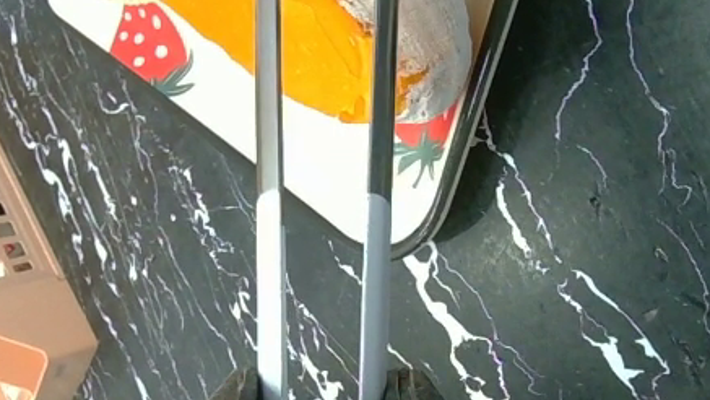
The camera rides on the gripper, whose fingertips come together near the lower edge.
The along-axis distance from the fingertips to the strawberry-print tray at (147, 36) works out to 27 centimetres.
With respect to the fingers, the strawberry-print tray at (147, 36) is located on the left.
